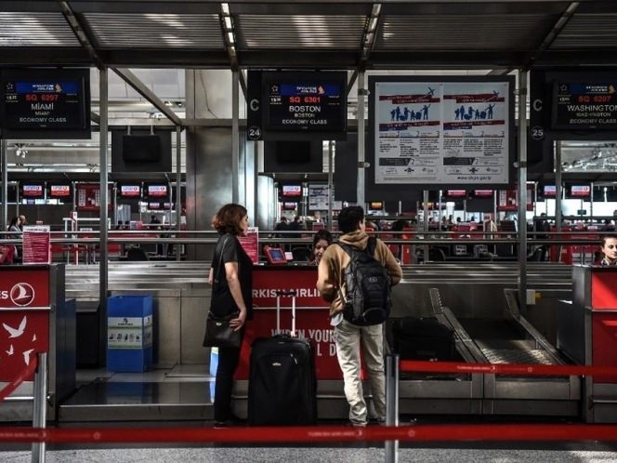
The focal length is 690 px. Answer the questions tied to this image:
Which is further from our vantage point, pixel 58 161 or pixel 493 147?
pixel 58 161

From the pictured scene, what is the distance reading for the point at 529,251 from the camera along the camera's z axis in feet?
53.8

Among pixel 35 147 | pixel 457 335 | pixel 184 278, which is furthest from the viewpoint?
pixel 35 147

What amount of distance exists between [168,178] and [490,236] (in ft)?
44.5

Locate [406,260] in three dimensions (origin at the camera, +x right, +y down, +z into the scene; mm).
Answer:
(1992, 595, 14107)

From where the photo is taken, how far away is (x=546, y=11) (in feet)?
19.1

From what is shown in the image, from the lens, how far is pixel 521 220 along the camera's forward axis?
7101 millimetres

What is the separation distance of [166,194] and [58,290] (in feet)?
71.8

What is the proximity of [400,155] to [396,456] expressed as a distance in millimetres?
3839

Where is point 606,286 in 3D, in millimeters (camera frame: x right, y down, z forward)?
(2432, 452, 5681)

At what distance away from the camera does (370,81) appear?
23.2 ft

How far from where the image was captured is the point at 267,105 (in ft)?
23.3

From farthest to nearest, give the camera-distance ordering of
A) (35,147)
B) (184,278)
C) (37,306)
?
(35,147)
(184,278)
(37,306)

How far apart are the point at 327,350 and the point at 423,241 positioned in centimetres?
221

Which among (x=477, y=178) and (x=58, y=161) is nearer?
(x=477, y=178)

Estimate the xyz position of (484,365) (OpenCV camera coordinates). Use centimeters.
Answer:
(94, 71, 370)

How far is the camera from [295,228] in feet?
53.2

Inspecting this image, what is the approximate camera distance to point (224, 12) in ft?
19.3

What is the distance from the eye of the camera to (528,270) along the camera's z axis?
32.9 feet

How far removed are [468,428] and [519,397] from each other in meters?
3.04

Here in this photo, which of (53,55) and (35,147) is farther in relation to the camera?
(35,147)

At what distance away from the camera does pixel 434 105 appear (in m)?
7.02

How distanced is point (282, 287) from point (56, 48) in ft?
10.9
